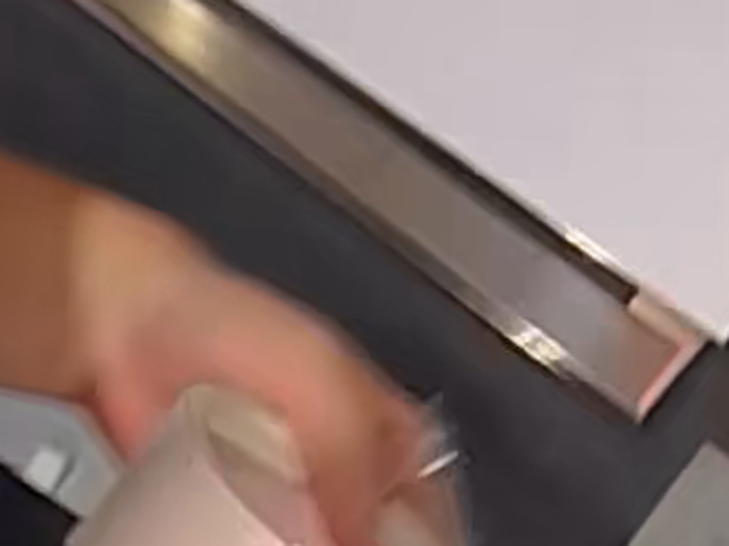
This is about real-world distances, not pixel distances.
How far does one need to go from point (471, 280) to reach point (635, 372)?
4.31 inches

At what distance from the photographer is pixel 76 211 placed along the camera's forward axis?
0.436 meters

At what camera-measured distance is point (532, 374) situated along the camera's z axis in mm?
872

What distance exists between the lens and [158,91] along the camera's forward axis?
940 millimetres

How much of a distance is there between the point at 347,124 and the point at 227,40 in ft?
0.326

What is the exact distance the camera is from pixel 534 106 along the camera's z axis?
144.5 centimetres

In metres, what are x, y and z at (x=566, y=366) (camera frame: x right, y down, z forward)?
(0.117, 0.054, 0.861)

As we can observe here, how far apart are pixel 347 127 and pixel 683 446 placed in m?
0.274

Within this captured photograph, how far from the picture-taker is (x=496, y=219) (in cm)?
87.1

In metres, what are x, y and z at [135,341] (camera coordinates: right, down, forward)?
(-0.065, 0.019, 0.422)

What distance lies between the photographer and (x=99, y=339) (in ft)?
1.410

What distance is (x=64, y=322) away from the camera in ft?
1.425

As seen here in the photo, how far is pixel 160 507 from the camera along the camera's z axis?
0.327m

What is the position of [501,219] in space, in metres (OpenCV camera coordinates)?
(0.080, -0.032, 0.870)

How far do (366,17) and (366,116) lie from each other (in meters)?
0.672

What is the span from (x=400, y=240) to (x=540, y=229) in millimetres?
85

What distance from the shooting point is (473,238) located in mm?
874

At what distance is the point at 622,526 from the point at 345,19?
83.9 centimetres
